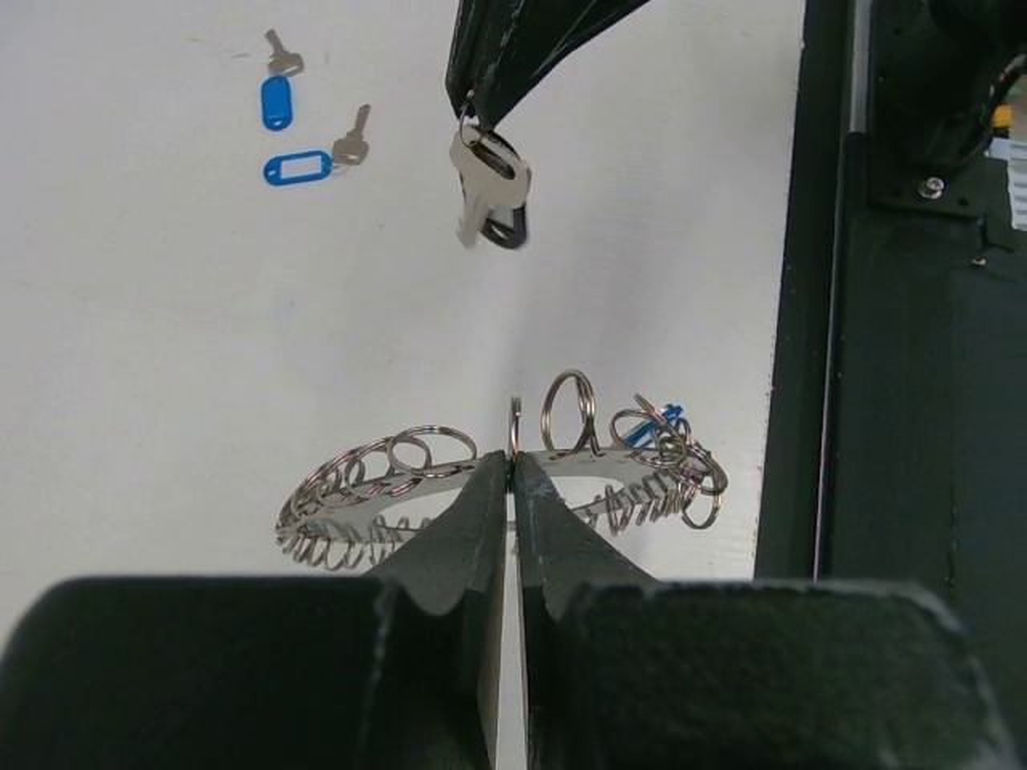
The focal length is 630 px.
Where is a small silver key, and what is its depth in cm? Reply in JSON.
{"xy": [490, 188], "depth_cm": 16.8}
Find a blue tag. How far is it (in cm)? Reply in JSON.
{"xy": [276, 92], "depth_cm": 45.9}
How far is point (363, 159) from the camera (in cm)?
43.5
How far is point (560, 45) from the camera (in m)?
0.150
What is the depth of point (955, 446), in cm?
34.4
